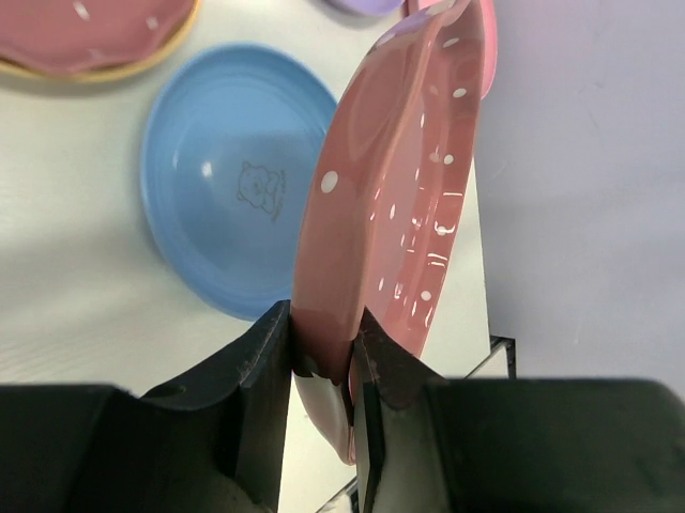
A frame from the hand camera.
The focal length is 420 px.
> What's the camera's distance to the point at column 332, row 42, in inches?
14.9 in
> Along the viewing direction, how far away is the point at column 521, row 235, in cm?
63.6 cm
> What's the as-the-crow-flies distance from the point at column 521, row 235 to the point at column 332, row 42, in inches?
16.4 in
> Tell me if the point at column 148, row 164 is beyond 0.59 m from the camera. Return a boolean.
false
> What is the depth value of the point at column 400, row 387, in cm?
7.5 cm
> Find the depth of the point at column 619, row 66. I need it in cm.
50.9 cm
